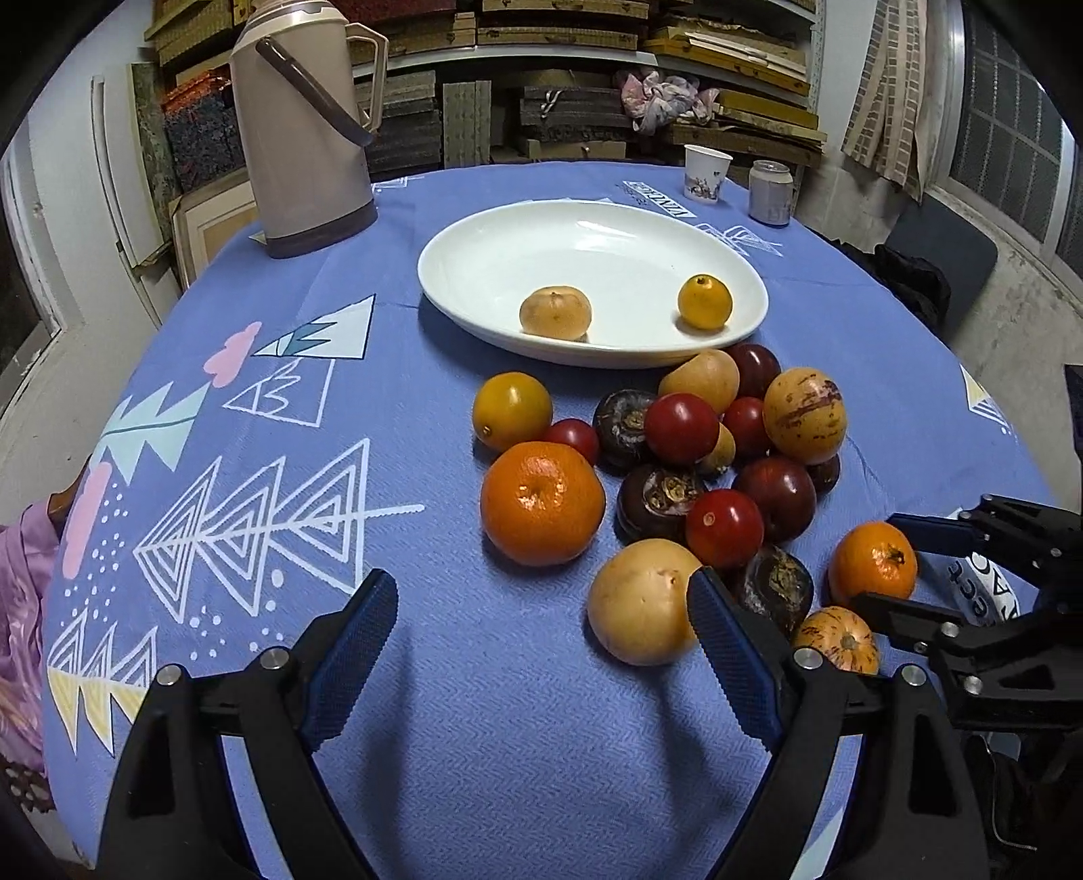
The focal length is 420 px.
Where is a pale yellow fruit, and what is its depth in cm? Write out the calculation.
Position in the image: (554, 313)
Edge pixels: (520, 306), (591, 317)
Size in pixels = √((591 - 520)² + (317 - 306)²) = 72 px
Physical size ≈ 4.1 cm
Depth = focal length · physical size / size in pixels = 420 · 4.1 / 72 = 23.9 cm
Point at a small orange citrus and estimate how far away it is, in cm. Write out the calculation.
Position in the image: (543, 499)
Edge pixels: (538, 566), (547, 442)
Size in pixels = √((547 - 538)² + (566 - 442)²) = 124 px
Physical size ≈ 4.6 cm
Depth = focal length · physical size / size in pixels = 420 · 4.6 / 124 = 15.6 cm
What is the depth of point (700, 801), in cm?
10.4
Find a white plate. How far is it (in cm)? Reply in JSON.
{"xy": [629, 258], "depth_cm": 33.3}
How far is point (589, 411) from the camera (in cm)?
22.3
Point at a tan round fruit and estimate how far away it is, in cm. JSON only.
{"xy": [806, 423], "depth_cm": 14.7}
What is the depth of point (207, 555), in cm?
16.0
